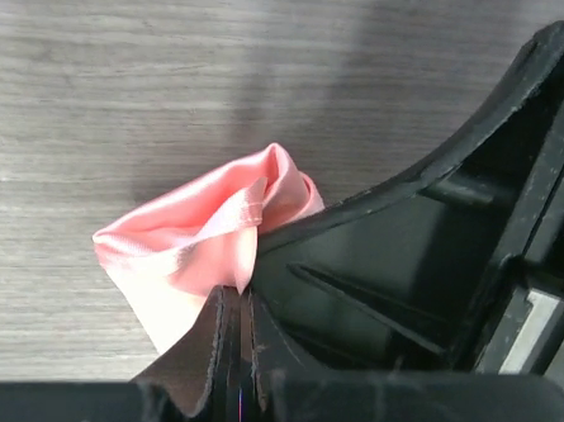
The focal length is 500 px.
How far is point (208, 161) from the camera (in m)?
0.175
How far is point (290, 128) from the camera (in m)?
0.175
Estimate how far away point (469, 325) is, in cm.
11.4
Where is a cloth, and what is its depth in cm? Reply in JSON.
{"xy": [188, 243], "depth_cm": 15.1}
